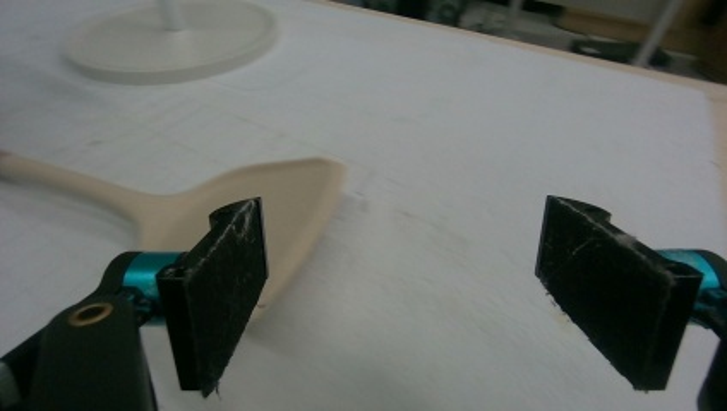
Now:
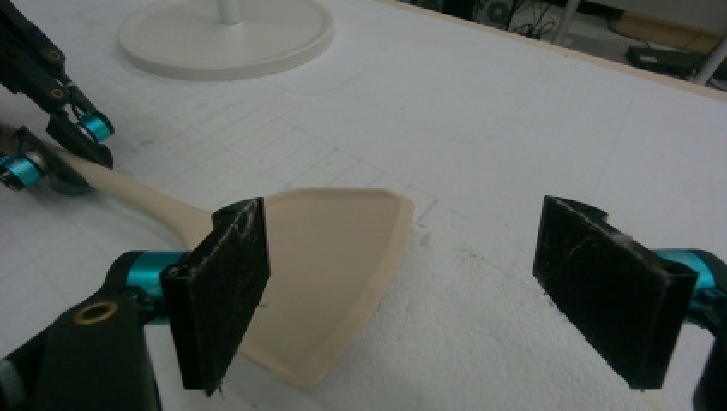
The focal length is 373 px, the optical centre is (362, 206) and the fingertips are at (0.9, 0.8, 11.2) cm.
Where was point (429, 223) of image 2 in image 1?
[367, 191]
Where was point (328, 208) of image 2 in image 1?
[270, 182]
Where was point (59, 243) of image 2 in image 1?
[8, 240]
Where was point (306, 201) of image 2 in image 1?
[250, 178]
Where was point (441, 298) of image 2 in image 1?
[378, 252]
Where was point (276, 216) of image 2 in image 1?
[224, 194]
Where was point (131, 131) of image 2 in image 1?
[80, 133]
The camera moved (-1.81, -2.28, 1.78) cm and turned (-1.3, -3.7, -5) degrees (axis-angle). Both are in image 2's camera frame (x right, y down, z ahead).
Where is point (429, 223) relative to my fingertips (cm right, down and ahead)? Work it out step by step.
In image 1: (367, 191)
Lens distortion: small
Corrected for the turn = (367, 191) rotated by (1.3, 3.7, 5) degrees = (393, 184)
Shift in y = 184 - 223 = -39 px
Pixels from centre = 184 - 206 = -22 px
Depth = (focal length * move down - pixels from centre * move ahead) / shift = (373 * (-2.28) - (-22) * 1.78) / (-39) = (-850.44 - (-39.16)) / (-39) = -811.28 / (-39) = 20.8 cm
Right of the camera = (x - centre x) * depth / focal length = (429 - 362) * 20.8 / 373 = 3.7 cm
Down from the camera = (y - centre y) * depth / focal length = (223 - 206) * 20.8 / 373 = 0.9 cm
Offset = (right, down, depth) - fingertips = (3.7, 0.9, 20.8) - (0.9, 0.8, 11.2) = (2.8, 0.1, 9.6) cm
Between the fingers? no
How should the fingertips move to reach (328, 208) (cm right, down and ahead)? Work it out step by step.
In image 1: (270, 182)
Lens distortion: small
Corrected for the turn = (270, 182) rotated by (1.3, 3.7, 5) degrees = (298, 167)
Shift in y = 167 - 208 = -41 px
Pixels from centre = 167 - 206 = -39 px
Depth = (focal length * move down - pixels from centre * move ahead) / shift = (373 * (-2.28) - (-39) * 1.78) / (-41) = (-850.44 - (-69.42)) / (-41) = -781.02 / (-41) = 19.0 cm
Right of the camera = (x - centre x) * depth / focal length = (328 - 362) * 19.0 / 373 = -1.7 cm
Down from the camera = (y - centre y) * depth / focal length = (208 - 206) * 19.0 / 373 = 0.1 cm
Offset = (right, down, depth) - fingertips = (-1.7, 0.1, 19.0) - (0.9, 0.8, 11.2) = (-2.6, -0.7, 7.8) cm
Between the fingers? no
